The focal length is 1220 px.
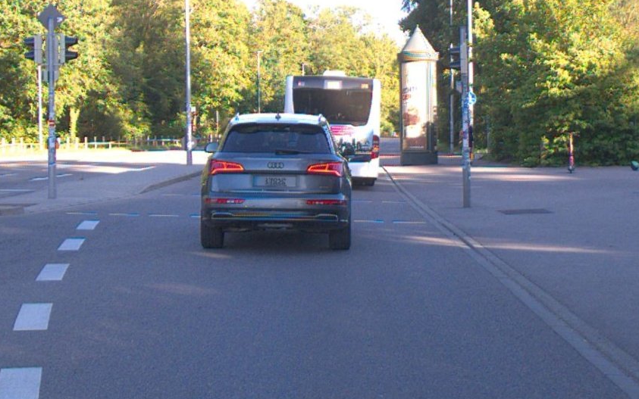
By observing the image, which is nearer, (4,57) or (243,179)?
(243,179)

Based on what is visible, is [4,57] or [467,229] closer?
[467,229]

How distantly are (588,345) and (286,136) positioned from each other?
262 inches

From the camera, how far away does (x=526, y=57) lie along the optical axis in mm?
48195

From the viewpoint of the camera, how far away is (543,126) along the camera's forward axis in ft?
143

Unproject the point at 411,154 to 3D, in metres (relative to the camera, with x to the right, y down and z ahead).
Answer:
(3.76, -1.76, 49.65)

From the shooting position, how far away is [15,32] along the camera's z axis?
238 feet

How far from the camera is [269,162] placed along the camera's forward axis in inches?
558

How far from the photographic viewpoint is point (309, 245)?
15.1 m

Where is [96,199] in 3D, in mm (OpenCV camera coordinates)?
(-4253, -8, 23405)

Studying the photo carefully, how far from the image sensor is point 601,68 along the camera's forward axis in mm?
41897

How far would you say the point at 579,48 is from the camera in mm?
44089

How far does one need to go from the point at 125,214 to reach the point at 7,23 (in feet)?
167

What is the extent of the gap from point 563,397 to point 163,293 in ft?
15.5

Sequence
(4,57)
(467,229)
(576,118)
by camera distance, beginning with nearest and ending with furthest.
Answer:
1. (467,229)
2. (576,118)
3. (4,57)

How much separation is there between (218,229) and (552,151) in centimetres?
3070

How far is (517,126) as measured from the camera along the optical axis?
48953mm

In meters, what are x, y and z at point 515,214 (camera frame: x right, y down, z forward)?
(3.21, 0.24, 20.04)

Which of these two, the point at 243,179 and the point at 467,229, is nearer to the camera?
the point at 243,179

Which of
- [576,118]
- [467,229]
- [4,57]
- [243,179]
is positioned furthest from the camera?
[4,57]

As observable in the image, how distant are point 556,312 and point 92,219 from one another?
33.7ft

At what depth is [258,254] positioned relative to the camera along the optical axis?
13868 mm

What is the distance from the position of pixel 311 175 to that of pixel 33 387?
7.49 m
